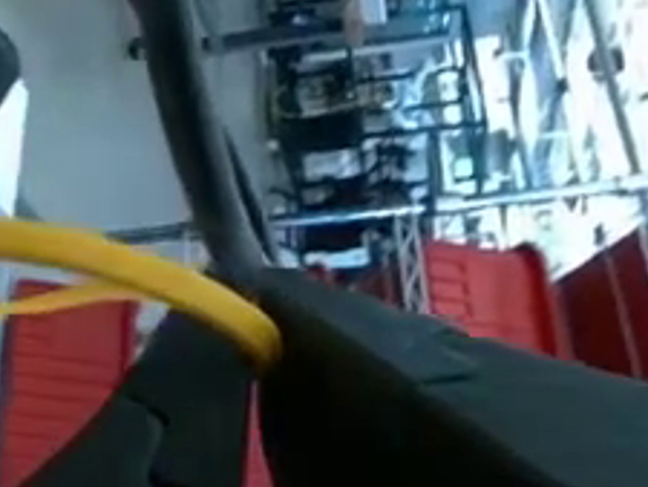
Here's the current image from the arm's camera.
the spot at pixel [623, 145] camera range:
14.5 ft
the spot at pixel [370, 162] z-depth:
16.5 ft
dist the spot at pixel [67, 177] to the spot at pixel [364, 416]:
10.3 ft
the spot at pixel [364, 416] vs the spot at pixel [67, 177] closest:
The spot at pixel [364, 416]
